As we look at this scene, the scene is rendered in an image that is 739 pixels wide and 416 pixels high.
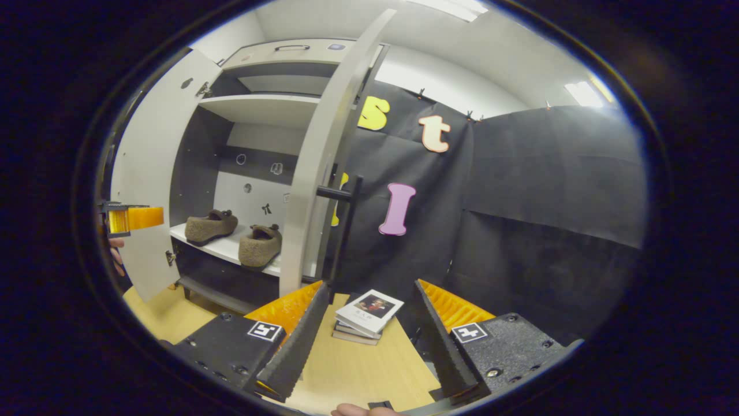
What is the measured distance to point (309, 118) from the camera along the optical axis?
446 millimetres

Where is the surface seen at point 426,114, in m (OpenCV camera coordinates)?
(0.294, -0.585, 0.812)

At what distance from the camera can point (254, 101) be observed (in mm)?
321

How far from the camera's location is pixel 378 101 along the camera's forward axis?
78.9 cm

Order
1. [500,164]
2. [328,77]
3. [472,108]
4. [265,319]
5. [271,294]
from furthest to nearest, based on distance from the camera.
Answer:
[472,108] → [500,164] → [271,294] → [328,77] → [265,319]

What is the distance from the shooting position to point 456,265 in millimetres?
903

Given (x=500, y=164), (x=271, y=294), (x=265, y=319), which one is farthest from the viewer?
(x=500, y=164)

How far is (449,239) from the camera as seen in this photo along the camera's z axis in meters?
0.950

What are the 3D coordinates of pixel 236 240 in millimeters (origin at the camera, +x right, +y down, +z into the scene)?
(-415, 96, 454)

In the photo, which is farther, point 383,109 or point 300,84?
point 383,109

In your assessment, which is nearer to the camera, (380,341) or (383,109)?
(380,341)

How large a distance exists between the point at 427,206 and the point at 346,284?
0.652m

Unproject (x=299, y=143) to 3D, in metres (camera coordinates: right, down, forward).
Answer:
(-0.260, -0.288, 0.592)

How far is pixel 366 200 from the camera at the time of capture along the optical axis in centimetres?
87.0

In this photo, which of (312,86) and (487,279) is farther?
(487,279)

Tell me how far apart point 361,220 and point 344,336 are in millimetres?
596

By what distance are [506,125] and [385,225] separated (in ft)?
2.824

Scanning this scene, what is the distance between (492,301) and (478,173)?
0.726m

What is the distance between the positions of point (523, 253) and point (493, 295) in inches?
10.48

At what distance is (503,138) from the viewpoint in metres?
0.650

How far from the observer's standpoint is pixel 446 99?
808 millimetres

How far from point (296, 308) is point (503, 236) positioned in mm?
859

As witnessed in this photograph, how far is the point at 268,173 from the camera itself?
23.18 inches
